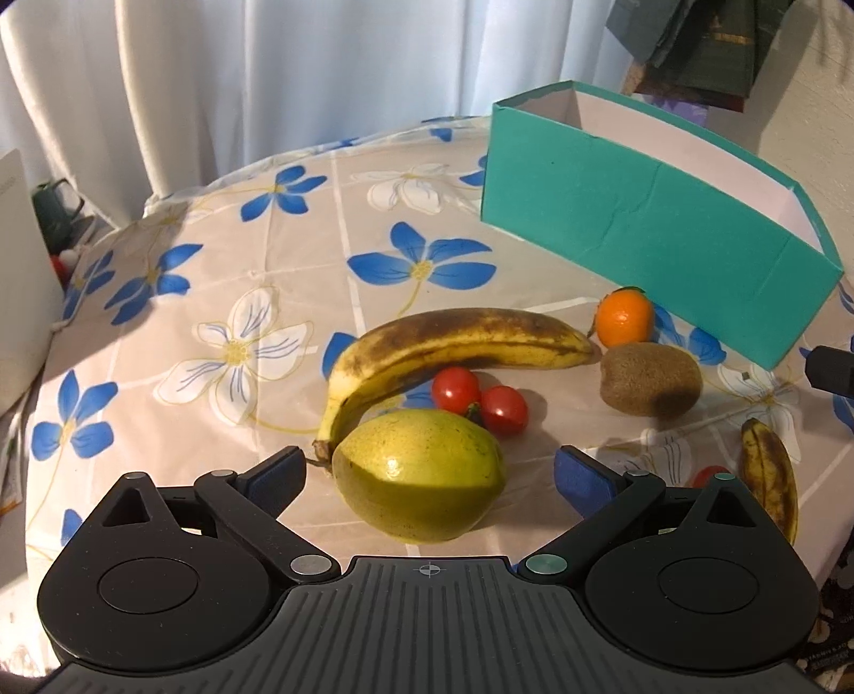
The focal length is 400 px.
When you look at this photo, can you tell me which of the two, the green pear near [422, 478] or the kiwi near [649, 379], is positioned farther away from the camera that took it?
kiwi
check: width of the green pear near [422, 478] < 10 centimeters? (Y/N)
Y
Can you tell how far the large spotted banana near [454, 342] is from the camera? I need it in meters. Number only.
0.217
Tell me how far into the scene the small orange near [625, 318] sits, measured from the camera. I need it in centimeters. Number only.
22.4
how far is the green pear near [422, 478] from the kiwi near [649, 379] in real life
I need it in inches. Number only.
5.5
